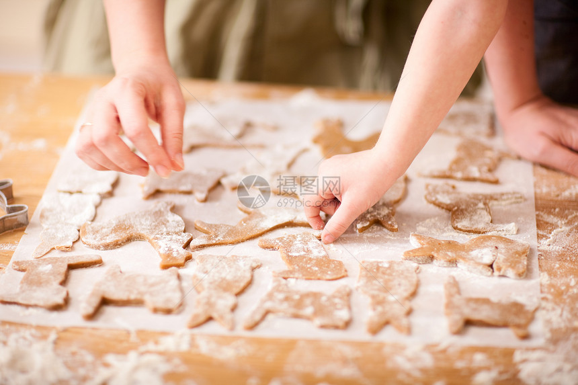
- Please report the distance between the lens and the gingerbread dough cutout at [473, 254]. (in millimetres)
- 561 mm
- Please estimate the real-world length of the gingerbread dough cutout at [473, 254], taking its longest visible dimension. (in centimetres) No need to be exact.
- 9 cm
